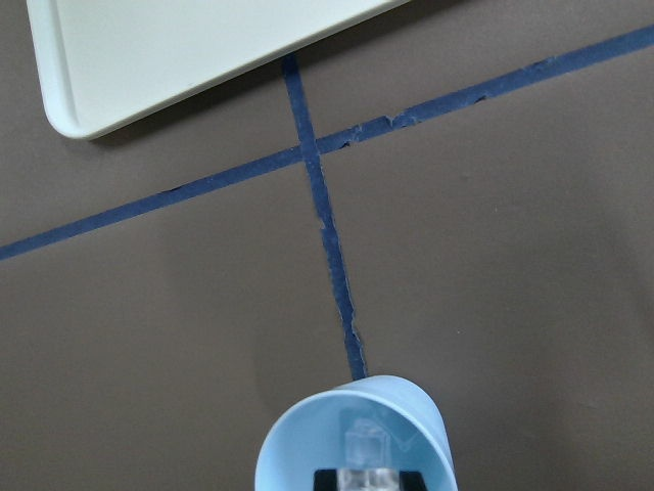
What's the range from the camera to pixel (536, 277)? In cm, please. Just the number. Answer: 23.4
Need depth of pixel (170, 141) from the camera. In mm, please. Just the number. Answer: 305
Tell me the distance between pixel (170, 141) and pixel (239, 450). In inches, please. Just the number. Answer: 7.7
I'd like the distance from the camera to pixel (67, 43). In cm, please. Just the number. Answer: 33.6
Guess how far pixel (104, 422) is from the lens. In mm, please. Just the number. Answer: 308
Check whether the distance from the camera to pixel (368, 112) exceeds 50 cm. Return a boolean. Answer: False
